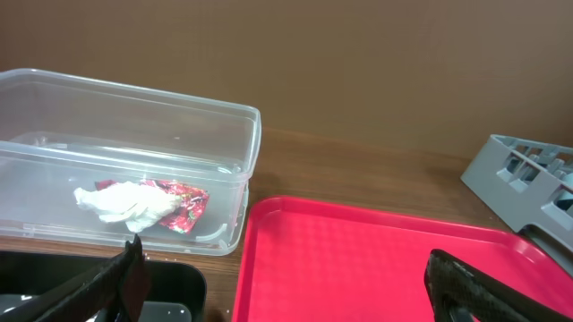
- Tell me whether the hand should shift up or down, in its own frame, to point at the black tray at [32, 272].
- down
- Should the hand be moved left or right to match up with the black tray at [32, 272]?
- left
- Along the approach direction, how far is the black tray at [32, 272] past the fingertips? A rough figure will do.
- 9 centimetres
